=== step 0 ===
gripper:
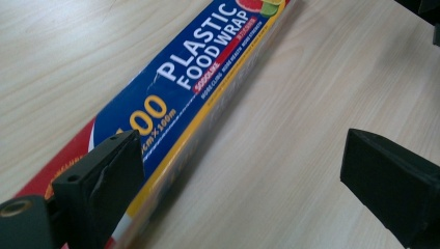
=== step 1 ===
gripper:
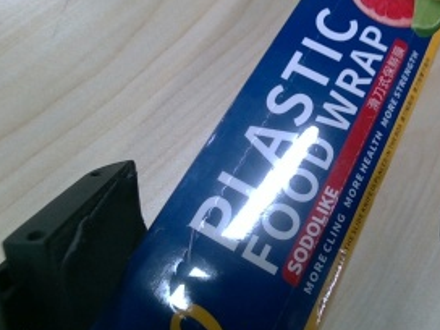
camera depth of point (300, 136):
0.098 m
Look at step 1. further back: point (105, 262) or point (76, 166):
point (76, 166)
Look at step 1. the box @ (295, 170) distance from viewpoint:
0.096 m
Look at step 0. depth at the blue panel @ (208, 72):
0.163 m
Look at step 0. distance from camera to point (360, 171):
0.083 m
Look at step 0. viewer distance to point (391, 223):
0.071 m
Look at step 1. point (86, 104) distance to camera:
0.157 m
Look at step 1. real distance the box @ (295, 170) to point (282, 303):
0.035 m
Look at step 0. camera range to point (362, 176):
0.083 m
